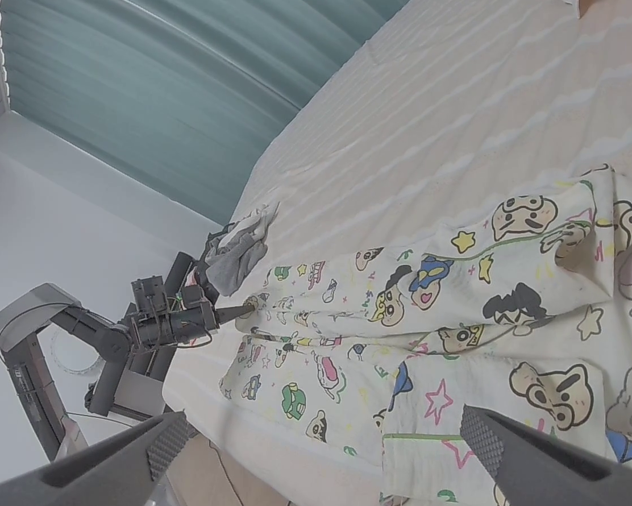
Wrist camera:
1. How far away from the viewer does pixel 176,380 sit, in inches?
37.8 in
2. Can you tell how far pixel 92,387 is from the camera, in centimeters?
203.4 cm
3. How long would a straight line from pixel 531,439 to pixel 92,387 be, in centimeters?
302.7 cm
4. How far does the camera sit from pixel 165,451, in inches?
2.8 in
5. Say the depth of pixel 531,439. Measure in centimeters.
5.8 cm
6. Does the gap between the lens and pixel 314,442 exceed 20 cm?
Yep
